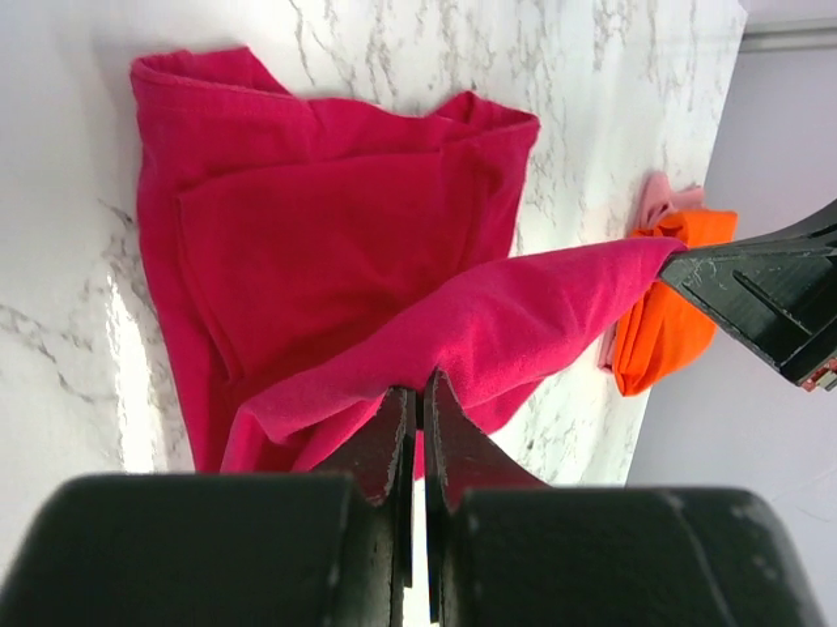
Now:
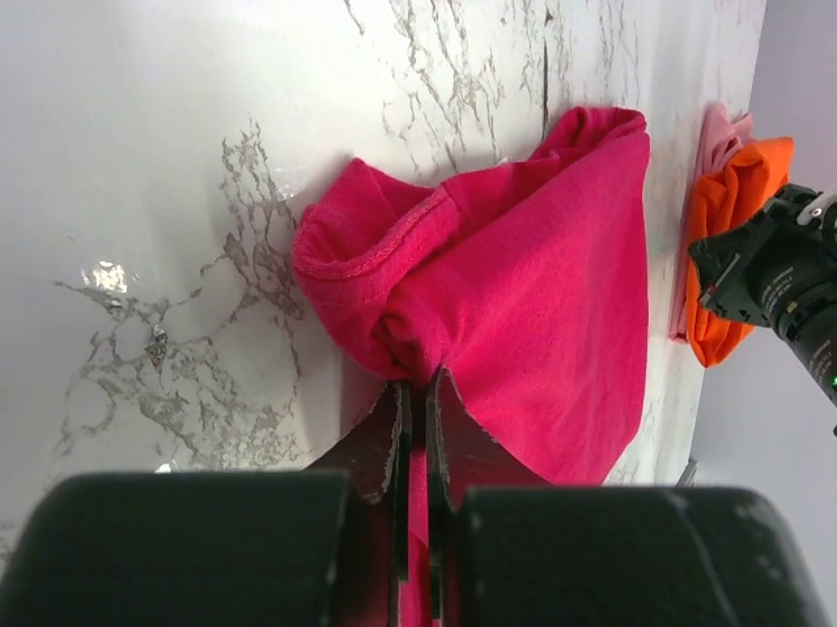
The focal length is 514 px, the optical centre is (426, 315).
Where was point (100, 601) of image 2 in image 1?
on the gripper
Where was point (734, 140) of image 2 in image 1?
[667, 205]
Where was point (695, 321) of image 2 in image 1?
[620, 354]
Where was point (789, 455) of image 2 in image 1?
hidden
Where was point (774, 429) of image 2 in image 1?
[704, 476]
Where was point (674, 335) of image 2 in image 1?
[601, 364]
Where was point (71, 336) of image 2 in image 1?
[103, 229]
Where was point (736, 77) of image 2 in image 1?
[688, 153]
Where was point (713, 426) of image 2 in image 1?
[651, 467]
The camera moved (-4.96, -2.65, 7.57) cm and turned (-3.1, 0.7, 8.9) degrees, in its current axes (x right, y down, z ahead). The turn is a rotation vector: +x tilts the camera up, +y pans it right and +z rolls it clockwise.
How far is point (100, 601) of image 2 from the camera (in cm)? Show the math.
In image 1: it moves with the camera, so can't triangulate
Depth by eye ≈ 2.9 cm
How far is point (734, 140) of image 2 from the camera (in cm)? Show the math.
In image 1: (667, 205)
Lens distortion: small
With the camera's turn undone = (667, 205) rotated by (3.1, -0.7, -8.9) degrees = (641, 140)
Shift in x = 641 - 734 = -93 px
Pixels from centre = 641 - 426 = 215 px
Depth = (focal length × move right - pixels from centre × move ahead) / shift = (514 × (-4.96) - 215 × 7.57) / (-93) = (-2549.44 - 1627.55) / (-93) = -4176.99 / (-93) = 44.9 cm
